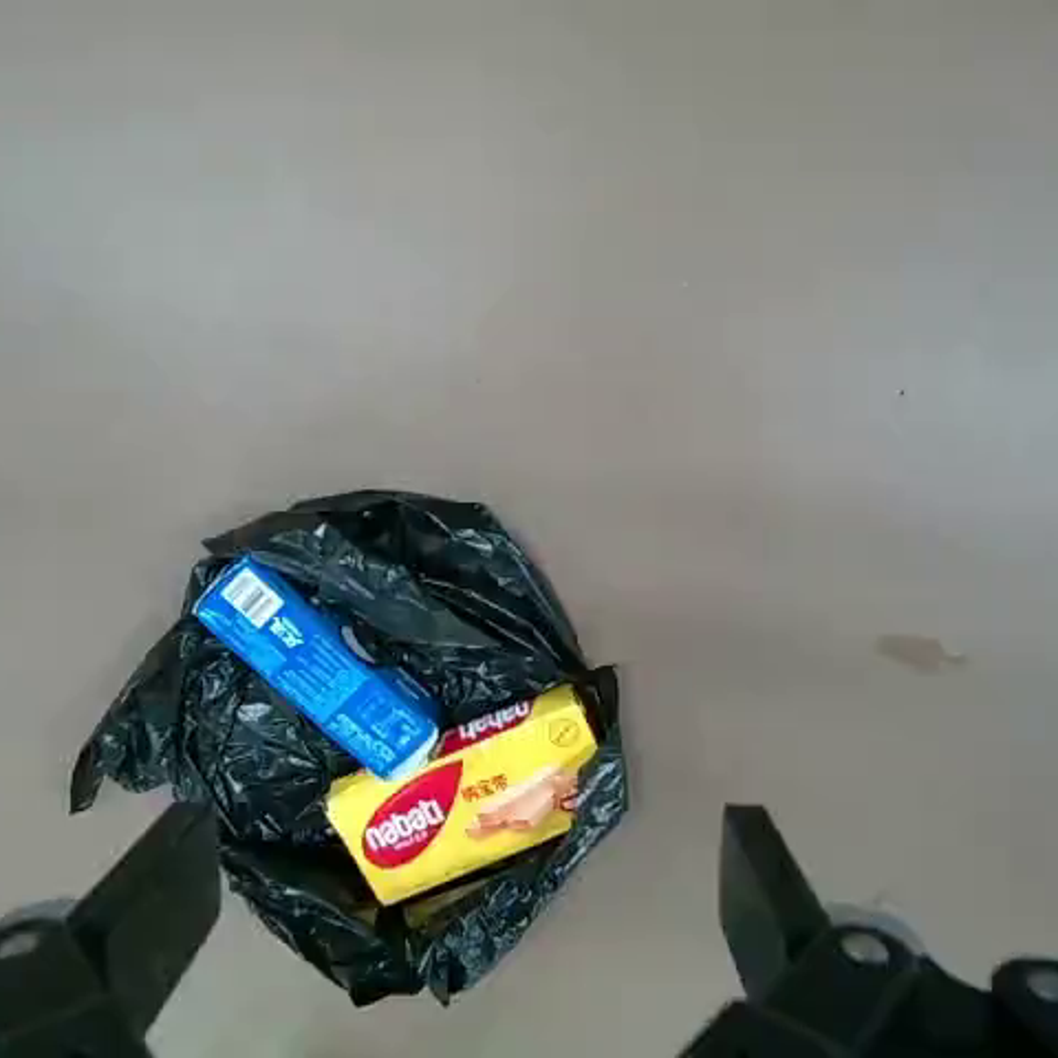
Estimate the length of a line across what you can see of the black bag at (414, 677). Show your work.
True size ≈ 32.3 cm
Edges: (256, 911), (509, 537)
Size in pixels = sqrt((509 - 256)^2 + (911 - 537)^2) = 452 px
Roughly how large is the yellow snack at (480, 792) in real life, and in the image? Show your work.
True size ≈ 19.6 cm
Edges: (348, 847), (594, 745)
Size in pixels = sqrt((594 - 348)^2 + (847 - 745)^2) = 266 px
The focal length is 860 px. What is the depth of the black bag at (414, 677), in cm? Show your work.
Depth = focal length * true size / size in pixels = 860 * 32.3 / 452 = 61.5 cm
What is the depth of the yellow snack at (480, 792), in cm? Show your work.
Depth = focal length * true size / size in pixels = 860 * 19.6 / 266 = 63.4 cm
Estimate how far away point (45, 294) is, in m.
0.584
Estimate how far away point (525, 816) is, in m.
0.623
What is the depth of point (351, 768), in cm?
64.7
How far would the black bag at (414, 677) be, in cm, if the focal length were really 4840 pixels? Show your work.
Depth = focal length * true size / size in pixels = 4840 * 32.3 / 452 = 345.9 cm
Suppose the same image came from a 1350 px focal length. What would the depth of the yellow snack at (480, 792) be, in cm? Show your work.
Depth = focal length * true size / size in pixels = 1350 * 19.6 / 266 = 99.5 cm
